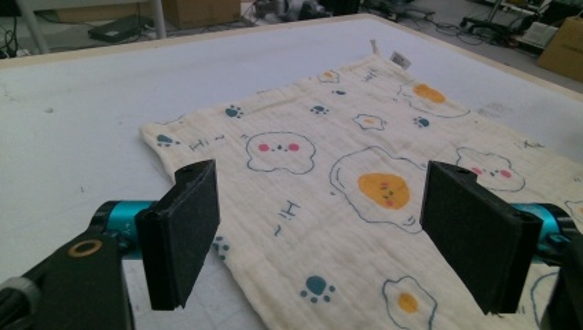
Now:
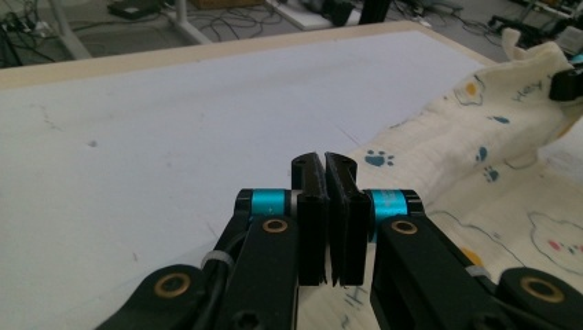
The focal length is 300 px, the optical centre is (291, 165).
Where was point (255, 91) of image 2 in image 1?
[208, 67]
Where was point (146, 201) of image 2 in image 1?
[97, 150]
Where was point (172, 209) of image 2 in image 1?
[120, 155]
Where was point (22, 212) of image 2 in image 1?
out of view
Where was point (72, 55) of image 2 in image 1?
hidden
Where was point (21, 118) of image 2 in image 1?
out of view
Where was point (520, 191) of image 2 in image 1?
[452, 133]
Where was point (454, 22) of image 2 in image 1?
[427, 26]
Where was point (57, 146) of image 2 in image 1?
[14, 113]
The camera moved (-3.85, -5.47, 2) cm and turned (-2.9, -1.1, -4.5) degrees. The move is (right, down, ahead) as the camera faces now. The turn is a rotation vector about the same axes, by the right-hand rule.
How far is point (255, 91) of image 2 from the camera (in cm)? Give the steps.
Match in image 1: (208, 67)
Lens distortion: small
Corrected for the turn = (208, 67) rotated by (2.9, 1.1, 4.5) degrees = (221, 44)
Shift in y = 44 - 91 = -47 px
Pixels from centre = 44 - 165 = -121 px
Depth = (focal length * move down - pixels from centre * move ahead) / shift = (300 * (-5.47) - (-121) * 2) / (-47) = (-1641 - (-242)) / (-47) = -1399 / (-47) = 29.8 cm
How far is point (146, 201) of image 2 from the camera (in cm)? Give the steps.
Match in image 1: (97, 150)
Lens distortion: small
Corrected for the turn = (97, 150) rotated by (2.9, 1.1, 4.5) degrees = (106, 120)
Shift in y = 120 - 201 = -81 px
Pixels from centre = 120 - 165 = -45 px
Depth = (focal length * move down - pixels from centre * move ahead) / shift = (300 * (-5.47) - (-45) * 2) / (-81) = (-1641 - (-90)) / (-81) = -1551 / (-81) = 19.1 cm
